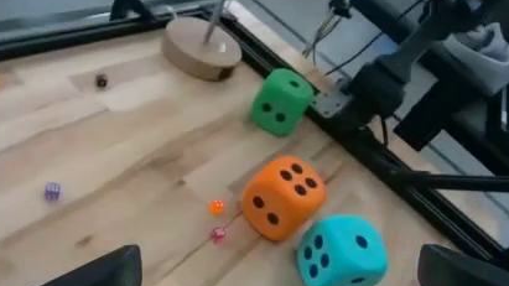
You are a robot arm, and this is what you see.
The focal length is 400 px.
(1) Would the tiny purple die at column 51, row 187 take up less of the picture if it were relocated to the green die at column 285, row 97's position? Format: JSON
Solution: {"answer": "yes"}
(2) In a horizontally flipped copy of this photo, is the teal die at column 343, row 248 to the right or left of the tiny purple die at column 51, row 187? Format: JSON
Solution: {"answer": "left"}
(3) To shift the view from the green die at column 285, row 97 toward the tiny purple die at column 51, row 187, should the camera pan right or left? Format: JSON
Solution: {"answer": "left"}
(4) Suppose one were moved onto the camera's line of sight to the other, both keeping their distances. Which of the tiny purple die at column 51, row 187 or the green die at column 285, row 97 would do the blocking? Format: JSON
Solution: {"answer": "the tiny purple die"}
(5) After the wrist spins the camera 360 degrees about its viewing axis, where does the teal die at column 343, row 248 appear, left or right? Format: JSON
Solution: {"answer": "right"}
